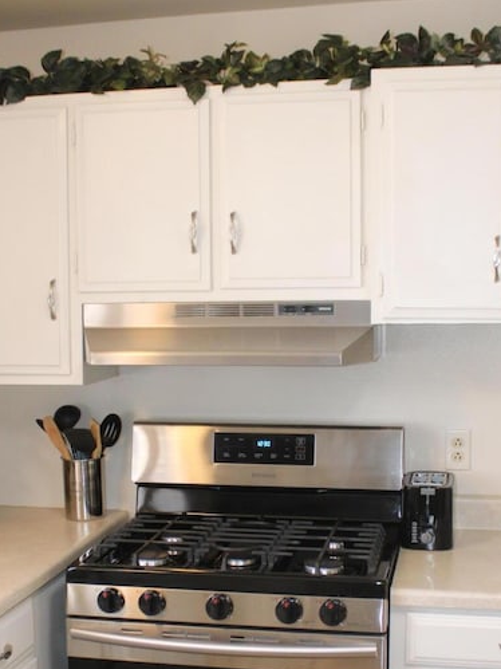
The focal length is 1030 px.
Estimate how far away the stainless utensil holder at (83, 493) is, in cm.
320.5
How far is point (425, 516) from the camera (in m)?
2.887
